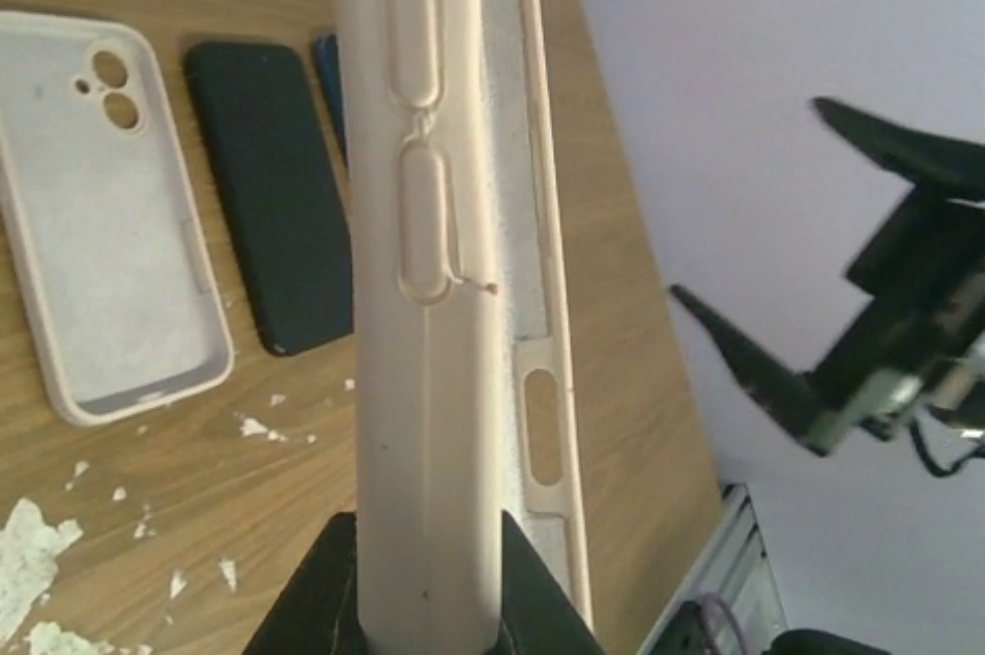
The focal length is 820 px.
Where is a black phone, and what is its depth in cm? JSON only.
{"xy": [247, 86], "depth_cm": 37.7}
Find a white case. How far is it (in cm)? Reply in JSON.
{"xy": [127, 324], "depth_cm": 30.6}
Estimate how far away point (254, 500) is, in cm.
33.9
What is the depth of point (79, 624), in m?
0.271
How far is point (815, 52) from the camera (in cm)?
71.1
